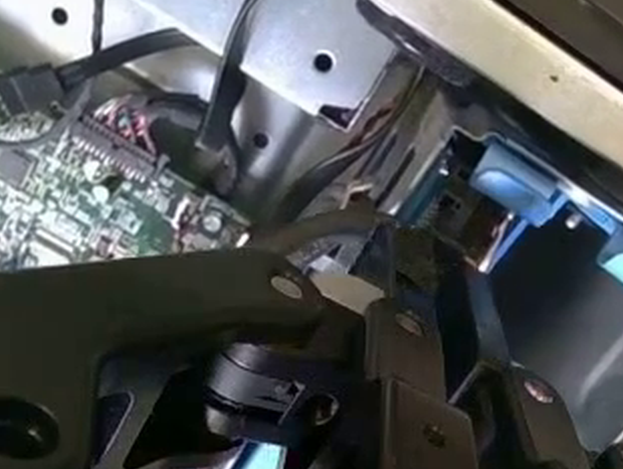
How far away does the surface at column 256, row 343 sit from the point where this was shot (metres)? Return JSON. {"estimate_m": 0.103}
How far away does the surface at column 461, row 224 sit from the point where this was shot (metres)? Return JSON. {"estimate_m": 0.160}
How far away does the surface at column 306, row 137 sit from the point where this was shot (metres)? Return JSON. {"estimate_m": 0.307}
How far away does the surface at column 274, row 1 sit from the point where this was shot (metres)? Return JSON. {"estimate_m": 0.203}
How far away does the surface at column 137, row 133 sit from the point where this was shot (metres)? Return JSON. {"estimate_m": 0.294}
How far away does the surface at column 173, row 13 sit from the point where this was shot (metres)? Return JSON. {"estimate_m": 0.207}
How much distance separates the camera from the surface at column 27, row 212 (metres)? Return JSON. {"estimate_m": 0.313}
